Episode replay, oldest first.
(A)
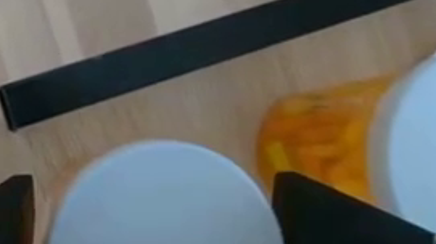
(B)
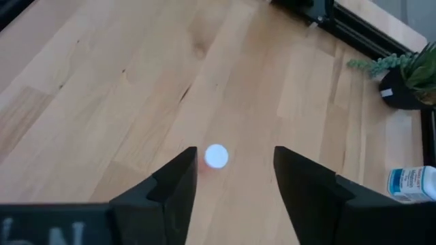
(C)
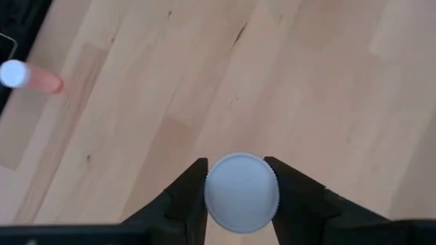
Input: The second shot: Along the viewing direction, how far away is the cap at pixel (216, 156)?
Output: 9.5 inches
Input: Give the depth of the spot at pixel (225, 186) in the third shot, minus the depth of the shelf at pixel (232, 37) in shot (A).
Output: -1.9 inches
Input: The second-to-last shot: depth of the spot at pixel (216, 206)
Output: 11.2 inches
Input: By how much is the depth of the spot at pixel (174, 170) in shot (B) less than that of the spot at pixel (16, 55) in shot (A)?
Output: 8.0 inches
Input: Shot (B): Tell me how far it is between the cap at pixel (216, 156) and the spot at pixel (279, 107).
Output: 6.8 inches
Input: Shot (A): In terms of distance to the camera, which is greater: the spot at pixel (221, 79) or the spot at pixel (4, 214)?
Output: the spot at pixel (221, 79)
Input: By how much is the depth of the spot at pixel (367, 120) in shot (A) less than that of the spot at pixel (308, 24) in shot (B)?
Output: 13.2 inches
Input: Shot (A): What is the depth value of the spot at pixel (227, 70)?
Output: 6.7 inches
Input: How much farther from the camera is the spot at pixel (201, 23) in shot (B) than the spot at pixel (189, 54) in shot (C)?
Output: 2.9 inches
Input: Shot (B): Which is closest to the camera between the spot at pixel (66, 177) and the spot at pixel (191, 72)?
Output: the spot at pixel (66, 177)
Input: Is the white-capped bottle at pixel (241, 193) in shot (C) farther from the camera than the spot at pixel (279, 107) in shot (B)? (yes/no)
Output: no
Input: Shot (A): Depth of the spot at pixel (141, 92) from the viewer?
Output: 6.3 inches
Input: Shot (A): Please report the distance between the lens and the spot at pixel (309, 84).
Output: 7.1 inches
